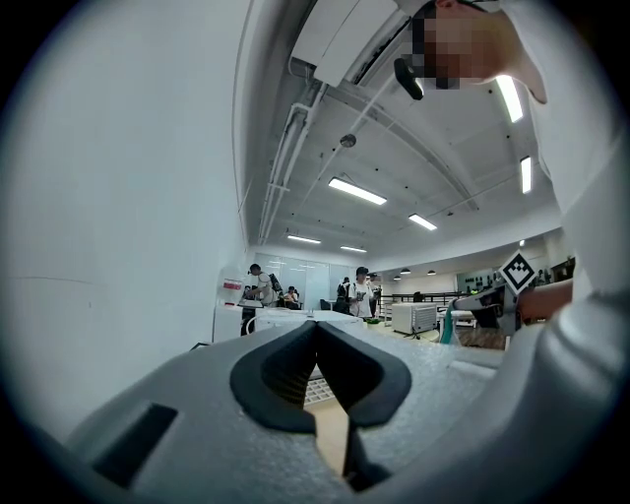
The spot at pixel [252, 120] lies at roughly 1.24m from the camera.
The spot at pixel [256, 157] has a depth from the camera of 2.27m.
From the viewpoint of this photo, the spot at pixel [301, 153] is 2.72m away.
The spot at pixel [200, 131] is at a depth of 0.47m.
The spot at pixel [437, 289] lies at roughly 4.30m from the camera.
